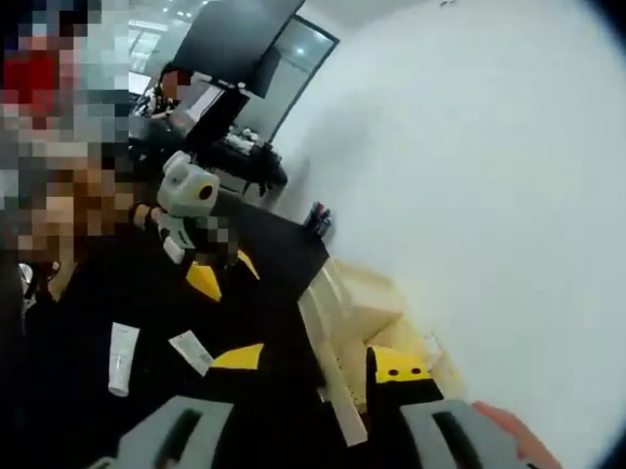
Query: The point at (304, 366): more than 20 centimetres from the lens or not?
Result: Yes
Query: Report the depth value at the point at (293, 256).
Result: 69.6 centimetres
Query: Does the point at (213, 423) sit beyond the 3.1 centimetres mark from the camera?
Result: Yes
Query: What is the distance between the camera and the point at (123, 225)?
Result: 38.0 centimetres
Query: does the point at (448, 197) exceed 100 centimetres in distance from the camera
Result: No
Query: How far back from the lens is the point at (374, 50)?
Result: 110.5 centimetres
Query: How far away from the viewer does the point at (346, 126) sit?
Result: 105.8 centimetres
